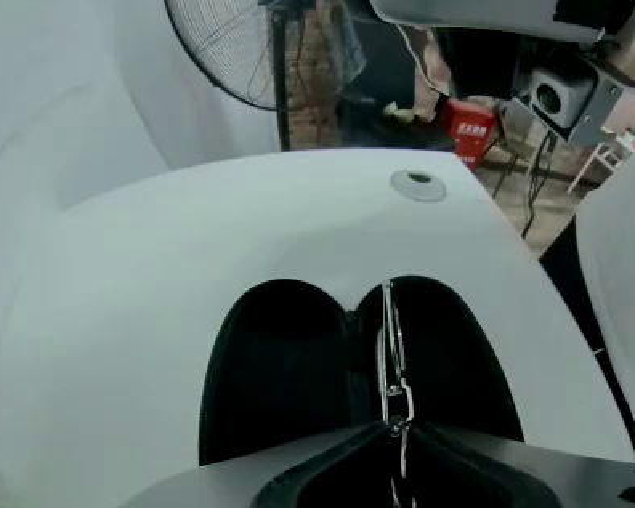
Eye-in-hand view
What's the distance between point 207,338 and point 348,189?
1. 17.6 centimeters 2. 9.0 centimeters
1.

Which one's further back, point 207,338 or point 340,164?
1. point 207,338 2. point 340,164
2.

Looking at this photo, would you say point 486,213 is nearer to the camera than point 546,217?
1. Yes 2. No
1.

Where along the depth axis is point 541,311, counting from the camera?
1. 53.7 centimeters 2. 13.3 centimeters 3. 107.8 centimeters 4. 26.7 centimeters
2.

Give the depth of point 348,189 relative to the camera.
1. 5.9 centimeters 2. 23.8 centimeters 3. 11.9 centimeters 4. 47.9 centimeters
2.

